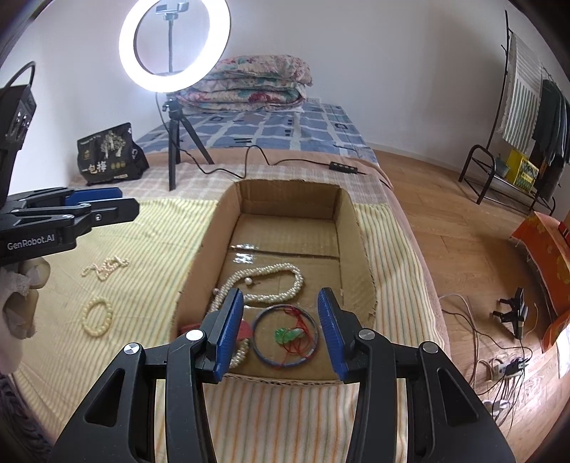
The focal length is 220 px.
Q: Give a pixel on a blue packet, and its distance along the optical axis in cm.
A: no blue packet in this image
Q: Looking at this photo, what's the depth of pixel 295,305? Give it in cm. Number only.
A: 23.9
Q: Give a pixel on the cardboard box, and its distance along the optical axis in cm.
A: 356,249, 23.8 centimeters
Q: Point to the small green pendant.
A: 289,335
Q: Locate a striped cloth and estimate the distance from the camera (cm).
A: 160,232, 32.6 centimeters
Q: So how far away from us is pixel 465,182 in this picture? Give it in cm. Number only.
A: 130.7
